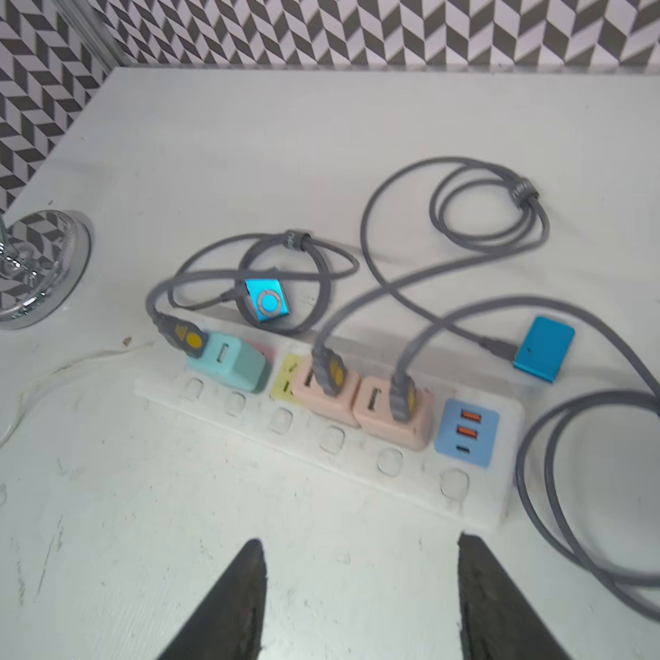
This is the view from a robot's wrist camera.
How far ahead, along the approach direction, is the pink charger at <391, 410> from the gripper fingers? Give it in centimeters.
about 12 centimeters
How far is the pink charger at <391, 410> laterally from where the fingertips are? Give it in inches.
1 inch right
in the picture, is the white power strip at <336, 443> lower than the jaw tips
no
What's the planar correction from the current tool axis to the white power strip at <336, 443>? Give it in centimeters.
left: 1 centimeter / down: 9 centimeters
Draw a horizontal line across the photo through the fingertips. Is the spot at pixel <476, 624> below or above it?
below
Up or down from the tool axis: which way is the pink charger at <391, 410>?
down
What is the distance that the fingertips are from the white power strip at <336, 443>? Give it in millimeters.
about 164 millimeters
